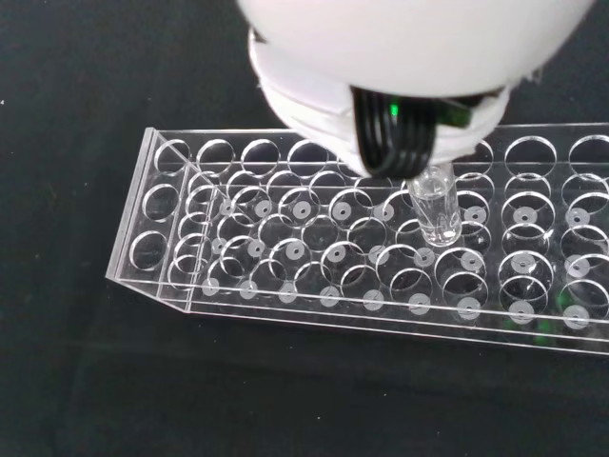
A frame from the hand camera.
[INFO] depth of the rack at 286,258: 31.6 centimeters
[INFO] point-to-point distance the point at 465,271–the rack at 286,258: 9.4 centimeters
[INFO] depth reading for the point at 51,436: 32.7 centimeters
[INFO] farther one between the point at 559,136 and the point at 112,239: The point at 112,239
